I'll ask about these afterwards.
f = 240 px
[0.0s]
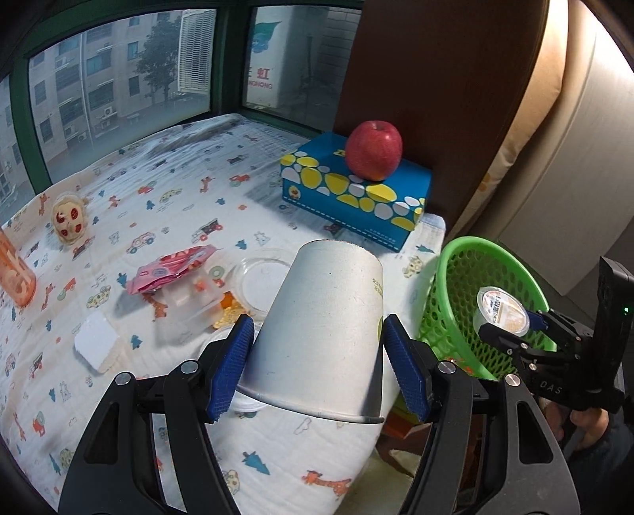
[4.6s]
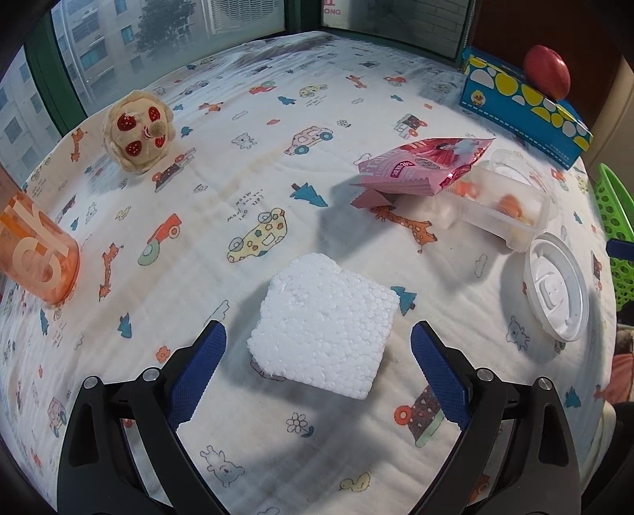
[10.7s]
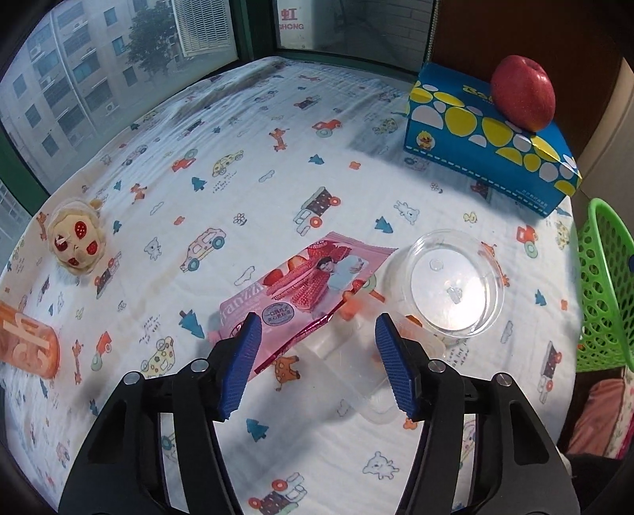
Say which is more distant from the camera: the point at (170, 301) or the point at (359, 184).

the point at (359, 184)

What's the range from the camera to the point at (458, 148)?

approximately 0.220 m

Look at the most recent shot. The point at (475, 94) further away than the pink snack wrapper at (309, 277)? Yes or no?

yes

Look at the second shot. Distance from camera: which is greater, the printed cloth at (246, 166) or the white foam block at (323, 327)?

the printed cloth

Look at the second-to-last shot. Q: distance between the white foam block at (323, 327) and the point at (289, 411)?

approximately 0.053 m

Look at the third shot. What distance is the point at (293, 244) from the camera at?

approximately 0.211 m

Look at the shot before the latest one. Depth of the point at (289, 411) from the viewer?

approximately 0.110 m

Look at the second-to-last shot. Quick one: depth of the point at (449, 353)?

approximately 0.081 m

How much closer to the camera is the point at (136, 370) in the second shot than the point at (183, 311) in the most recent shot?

0.069 m

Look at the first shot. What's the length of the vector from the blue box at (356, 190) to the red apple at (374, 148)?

approximately 0.063 m

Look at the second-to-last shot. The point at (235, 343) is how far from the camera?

approximately 0.127 m

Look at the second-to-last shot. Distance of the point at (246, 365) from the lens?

approximately 0.122 m

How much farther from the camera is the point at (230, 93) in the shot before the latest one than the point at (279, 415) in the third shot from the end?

0.073 m

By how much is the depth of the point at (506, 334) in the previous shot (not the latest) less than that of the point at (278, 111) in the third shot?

0.199 m

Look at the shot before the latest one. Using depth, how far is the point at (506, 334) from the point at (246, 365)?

approximately 0.167 m

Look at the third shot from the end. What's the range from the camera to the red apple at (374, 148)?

approximately 0.290 m

